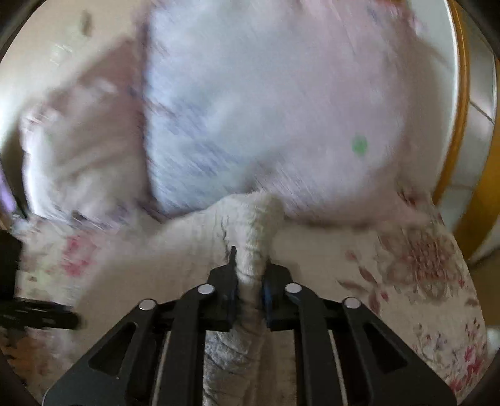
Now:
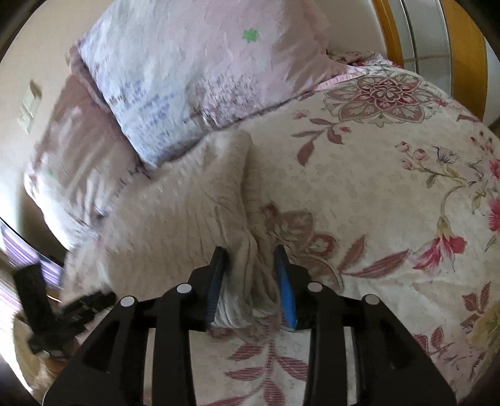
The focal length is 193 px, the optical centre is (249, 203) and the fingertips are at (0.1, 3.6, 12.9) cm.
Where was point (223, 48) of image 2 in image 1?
[325, 142]
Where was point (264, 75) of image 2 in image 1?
[342, 193]
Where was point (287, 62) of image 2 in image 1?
[369, 191]
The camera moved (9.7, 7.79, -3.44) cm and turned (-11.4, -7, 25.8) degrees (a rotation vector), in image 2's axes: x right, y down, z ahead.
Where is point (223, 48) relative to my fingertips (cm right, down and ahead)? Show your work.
Same point in image 1: (325, 142)
Lens distortion: too large to triangulate
Estimated depth ≈ 20.2 cm
Right of the camera ≈ -3.5 cm
Down from the camera ≈ -21.4 cm
From the fingertips = (right, down, depth) − fingertips = (-3.5, -21.4, 20.2) − (0.1, 3.6, 12.9) = (-3.6, -25.0, 7.3) cm
Between the fingers? no
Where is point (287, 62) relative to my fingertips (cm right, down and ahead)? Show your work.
Same point in image 1: (369, 191)
Lens distortion: too large to triangulate
Estimated depth ≈ 22.1 cm
Right of the camera ≈ 5.5 cm
Down from the camera ≈ -20.4 cm
From the fingertips = (right, down, depth) − fingertips = (5.5, -20.4, 22.1) − (0.1, 3.6, 12.9) = (5.4, -24.0, 9.2) cm
Between the fingers? no
